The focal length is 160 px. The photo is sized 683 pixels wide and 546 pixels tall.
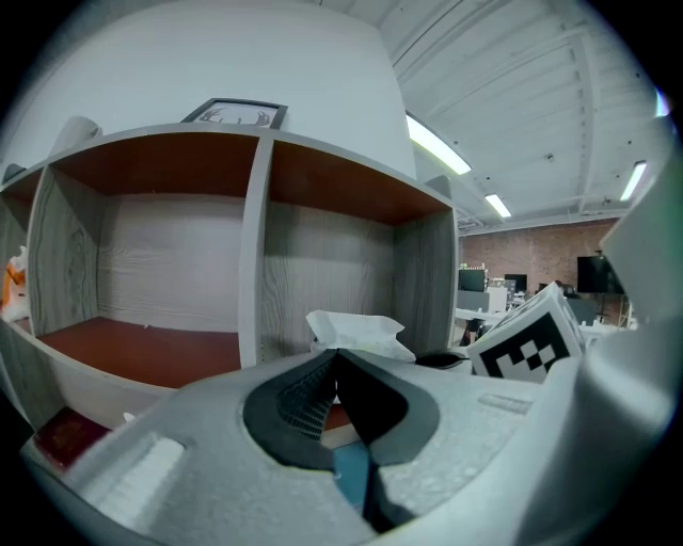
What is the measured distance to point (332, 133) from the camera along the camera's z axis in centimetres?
26.1

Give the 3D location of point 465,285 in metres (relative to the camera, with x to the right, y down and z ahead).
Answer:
(1.664, 0.200, 1.788)

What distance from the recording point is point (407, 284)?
28.1cm

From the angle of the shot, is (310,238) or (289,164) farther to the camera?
(310,238)

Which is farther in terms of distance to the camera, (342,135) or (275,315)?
(342,135)

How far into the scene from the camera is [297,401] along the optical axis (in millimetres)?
64

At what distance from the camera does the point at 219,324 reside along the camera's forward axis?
0.632 ft

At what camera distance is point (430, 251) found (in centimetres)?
23.7

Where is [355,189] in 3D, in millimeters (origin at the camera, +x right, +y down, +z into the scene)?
(21, -99, 184)

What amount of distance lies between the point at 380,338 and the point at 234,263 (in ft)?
0.718

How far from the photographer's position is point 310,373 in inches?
2.99

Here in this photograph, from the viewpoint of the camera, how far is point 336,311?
0.267m

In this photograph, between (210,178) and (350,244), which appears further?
(350,244)

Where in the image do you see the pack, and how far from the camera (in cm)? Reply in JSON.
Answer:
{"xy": [356, 331], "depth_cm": 18.0}

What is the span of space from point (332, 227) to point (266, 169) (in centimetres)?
16.7

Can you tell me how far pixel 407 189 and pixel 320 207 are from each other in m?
0.132

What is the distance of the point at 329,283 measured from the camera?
262 mm

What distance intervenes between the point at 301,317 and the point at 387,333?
0.428ft
